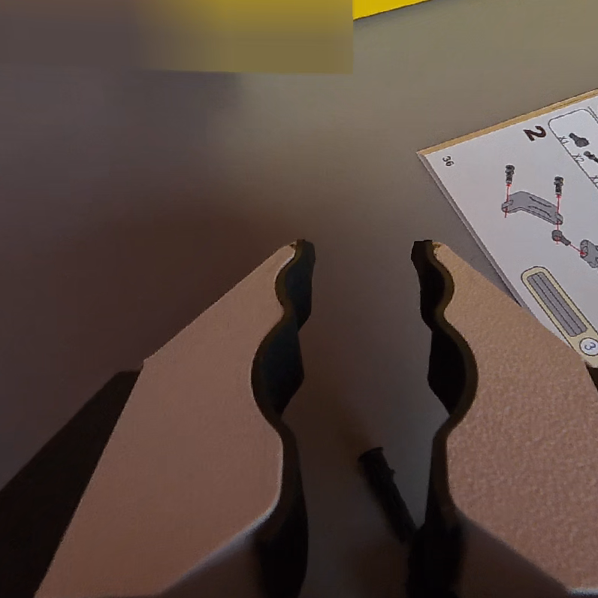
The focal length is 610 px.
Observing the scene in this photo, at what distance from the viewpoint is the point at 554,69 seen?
22.9cm

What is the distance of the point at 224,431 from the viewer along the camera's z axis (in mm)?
85

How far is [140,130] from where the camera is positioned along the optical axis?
0.230 metres

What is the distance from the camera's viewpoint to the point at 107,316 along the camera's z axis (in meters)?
0.192

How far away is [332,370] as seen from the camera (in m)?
0.175

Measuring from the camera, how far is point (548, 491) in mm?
71

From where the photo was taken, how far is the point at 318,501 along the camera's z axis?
0.517 ft

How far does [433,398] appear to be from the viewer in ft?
0.551

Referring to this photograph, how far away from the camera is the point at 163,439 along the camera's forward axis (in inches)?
3.36
